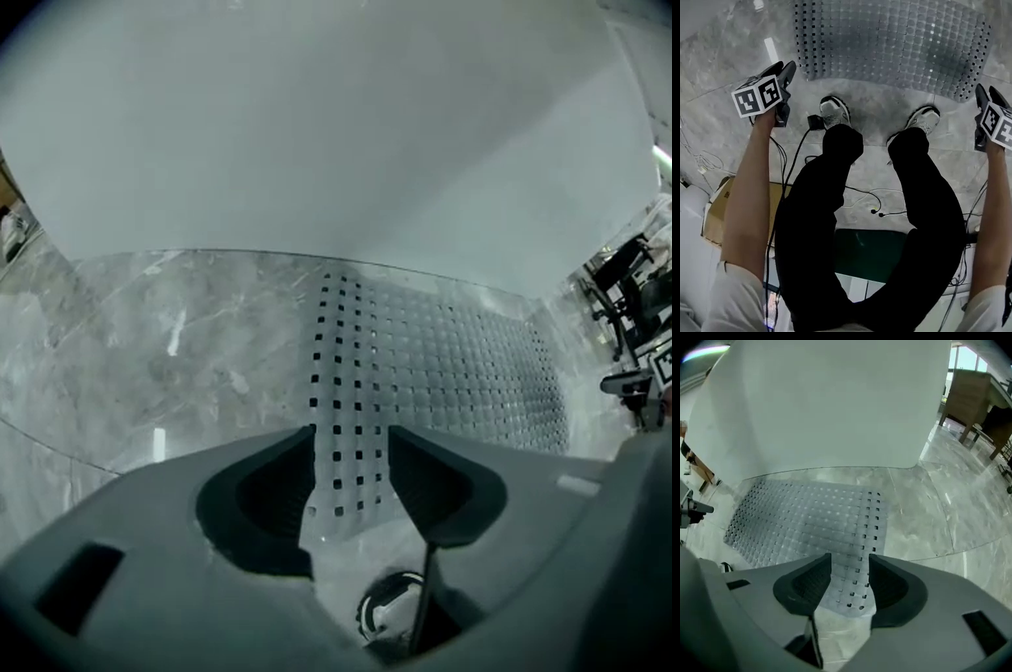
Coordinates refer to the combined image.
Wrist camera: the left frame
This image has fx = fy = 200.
The scene depth at the mat at pixel (434,369) is 28.5 cm.
In this photo, of the point at (239,417) and the point at (175,268), the more distant one is the point at (175,268).
The camera's distance to the point at (324,325) comes out to 28.3 cm.
The point at (408,412) appears at a camera distance of 25.1 cm.
From the camera's viewpoint, the farther of the point at (258,348) and the point at (481,325) is the point at (481,325).
Seen from the camera, the point at (329,492) lies at a depth of 19.6 cm.
